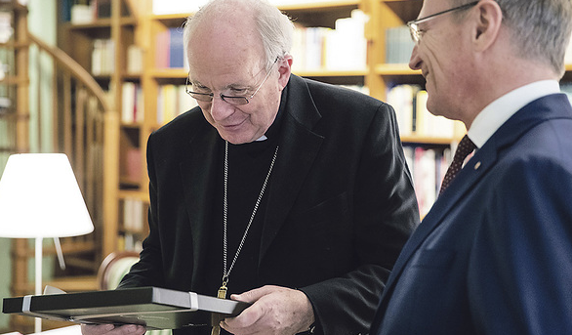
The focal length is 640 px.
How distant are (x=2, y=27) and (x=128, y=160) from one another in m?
1.38

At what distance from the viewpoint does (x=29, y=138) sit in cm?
546

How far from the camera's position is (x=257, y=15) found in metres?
1.41

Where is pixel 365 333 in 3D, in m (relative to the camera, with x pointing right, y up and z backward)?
(0.18, -0.38, -1.48)

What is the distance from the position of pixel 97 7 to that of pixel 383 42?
299 cm

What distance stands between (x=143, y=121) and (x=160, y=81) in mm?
351

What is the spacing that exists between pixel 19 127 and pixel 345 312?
13.4ft

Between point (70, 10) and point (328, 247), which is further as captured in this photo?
point (70, 10)

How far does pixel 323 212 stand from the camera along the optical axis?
1.47 meters

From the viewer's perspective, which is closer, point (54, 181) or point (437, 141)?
point (54, 181)

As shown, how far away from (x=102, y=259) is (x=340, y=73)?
2.66 metres

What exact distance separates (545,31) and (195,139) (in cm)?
97

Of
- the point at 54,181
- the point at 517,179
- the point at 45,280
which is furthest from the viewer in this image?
the point at 45,280

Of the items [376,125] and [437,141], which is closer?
[376,125]

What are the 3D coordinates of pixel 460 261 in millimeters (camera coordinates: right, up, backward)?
(234, -126, -864)

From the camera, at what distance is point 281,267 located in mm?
1487

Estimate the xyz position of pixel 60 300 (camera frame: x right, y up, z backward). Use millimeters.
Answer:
(-381, -224, -1087)

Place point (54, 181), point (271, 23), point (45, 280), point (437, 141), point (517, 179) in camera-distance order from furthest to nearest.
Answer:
point (45, 280) > point (437, 141) > point (54, 181) > point (271, 23) > point (517, 179)

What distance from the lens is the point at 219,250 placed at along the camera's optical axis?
156 cm

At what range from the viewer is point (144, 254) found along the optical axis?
5.46 feet

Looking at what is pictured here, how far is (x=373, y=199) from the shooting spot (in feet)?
4.74

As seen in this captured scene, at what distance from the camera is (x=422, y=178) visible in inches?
151

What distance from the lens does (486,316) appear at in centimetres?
82
